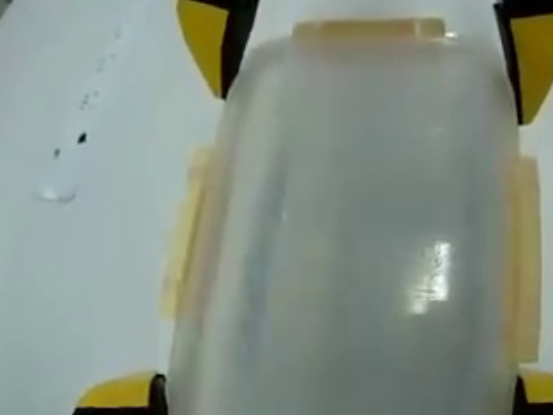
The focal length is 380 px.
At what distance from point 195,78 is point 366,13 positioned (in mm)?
130

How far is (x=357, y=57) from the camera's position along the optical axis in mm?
158

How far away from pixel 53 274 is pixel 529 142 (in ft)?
1.074

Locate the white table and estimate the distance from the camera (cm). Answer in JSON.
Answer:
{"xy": [27, 308], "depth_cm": 25.0}

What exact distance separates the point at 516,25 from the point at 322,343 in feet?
0.397

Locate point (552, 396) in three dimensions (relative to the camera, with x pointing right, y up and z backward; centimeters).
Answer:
(6.9, -5.1, -6.8)

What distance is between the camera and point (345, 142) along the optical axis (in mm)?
148

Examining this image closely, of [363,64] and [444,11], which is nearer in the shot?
[363,64]

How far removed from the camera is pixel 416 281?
0.396ft

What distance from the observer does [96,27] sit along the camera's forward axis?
1.163ft

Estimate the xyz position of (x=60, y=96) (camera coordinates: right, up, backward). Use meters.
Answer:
(-0.226, 0.110, -0.328)

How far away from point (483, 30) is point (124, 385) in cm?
25.9

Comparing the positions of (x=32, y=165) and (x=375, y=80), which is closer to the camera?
(x=375, y=80)

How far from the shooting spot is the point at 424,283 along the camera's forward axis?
0.392 feet

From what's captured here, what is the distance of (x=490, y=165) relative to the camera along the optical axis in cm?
12.7

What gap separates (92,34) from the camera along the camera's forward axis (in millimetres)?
351

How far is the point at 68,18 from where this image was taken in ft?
1.329

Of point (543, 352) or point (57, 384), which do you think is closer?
point (543, 352)
